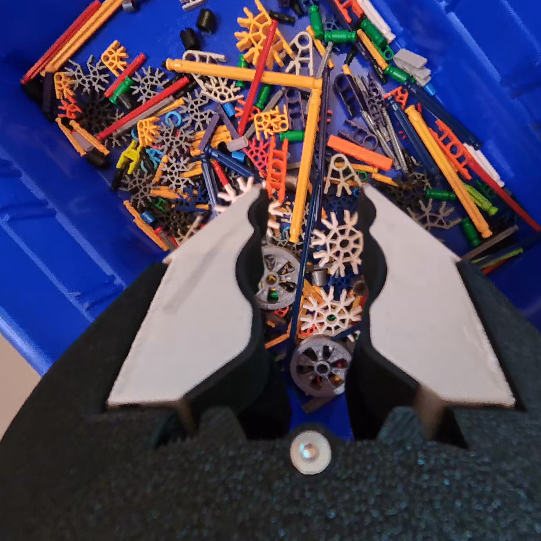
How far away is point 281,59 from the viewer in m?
0.181

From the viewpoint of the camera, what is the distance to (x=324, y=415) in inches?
8.63

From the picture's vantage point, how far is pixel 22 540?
0.056 metres

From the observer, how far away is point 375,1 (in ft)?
0.545

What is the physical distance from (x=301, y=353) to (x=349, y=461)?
164 millimetres

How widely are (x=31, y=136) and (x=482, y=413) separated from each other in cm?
23.1

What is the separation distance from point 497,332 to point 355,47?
0.176 meters

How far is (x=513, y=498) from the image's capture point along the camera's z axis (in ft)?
0.153

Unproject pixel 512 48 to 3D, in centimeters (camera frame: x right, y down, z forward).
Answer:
(9.3, -8.6, 11.4)

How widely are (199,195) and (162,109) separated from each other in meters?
0.053

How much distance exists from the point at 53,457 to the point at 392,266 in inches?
2.97

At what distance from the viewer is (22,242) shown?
6.15 inches

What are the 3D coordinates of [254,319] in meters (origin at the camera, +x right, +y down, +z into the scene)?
(-0.002, 0.010, 0.080)

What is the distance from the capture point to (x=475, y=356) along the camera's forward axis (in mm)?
67

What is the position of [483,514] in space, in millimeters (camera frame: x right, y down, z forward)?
(28, 31, 46)

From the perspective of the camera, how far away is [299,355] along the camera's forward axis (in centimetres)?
21.5

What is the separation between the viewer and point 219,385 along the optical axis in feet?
0.231
